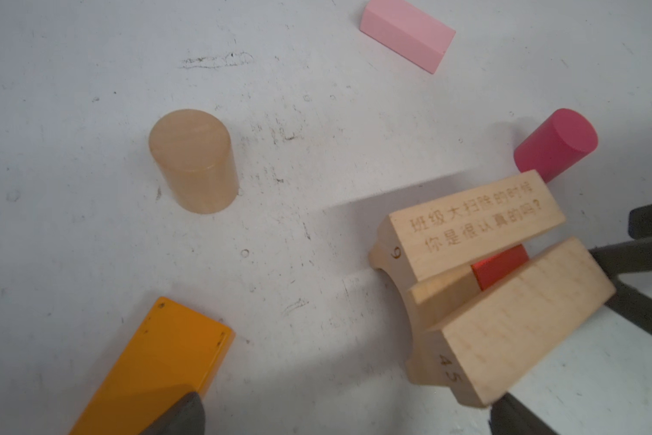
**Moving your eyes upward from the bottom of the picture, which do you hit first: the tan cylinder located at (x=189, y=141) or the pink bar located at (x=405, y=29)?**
The tan cylinder.

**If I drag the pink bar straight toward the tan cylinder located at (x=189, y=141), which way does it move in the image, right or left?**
Left.

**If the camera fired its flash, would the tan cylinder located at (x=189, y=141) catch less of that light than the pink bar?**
No.

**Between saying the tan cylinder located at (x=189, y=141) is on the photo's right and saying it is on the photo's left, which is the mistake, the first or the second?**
The first.

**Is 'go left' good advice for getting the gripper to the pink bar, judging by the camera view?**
No.

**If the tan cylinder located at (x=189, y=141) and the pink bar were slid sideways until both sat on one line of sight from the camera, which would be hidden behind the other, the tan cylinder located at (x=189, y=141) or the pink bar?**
The pink bar.

